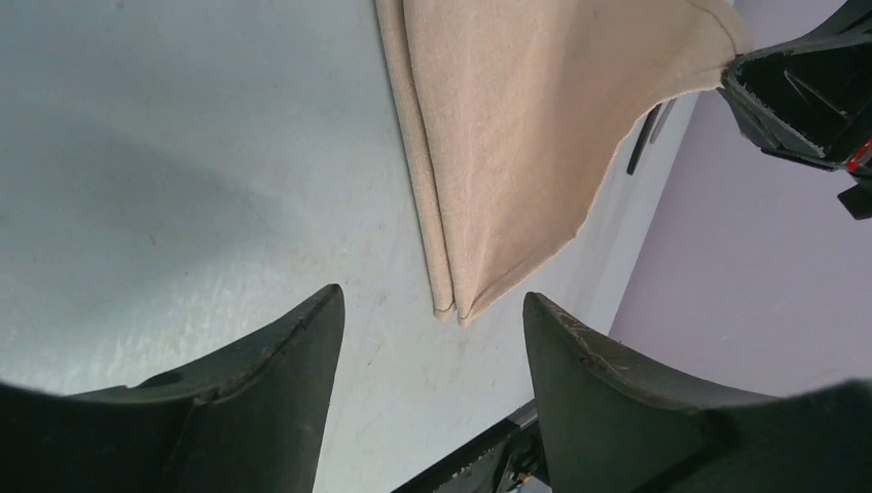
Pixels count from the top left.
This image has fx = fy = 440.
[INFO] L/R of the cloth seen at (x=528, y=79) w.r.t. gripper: right
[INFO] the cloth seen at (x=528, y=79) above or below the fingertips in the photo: above
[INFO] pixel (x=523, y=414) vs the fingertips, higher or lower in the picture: lower
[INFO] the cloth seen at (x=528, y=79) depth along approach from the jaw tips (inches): 5.9
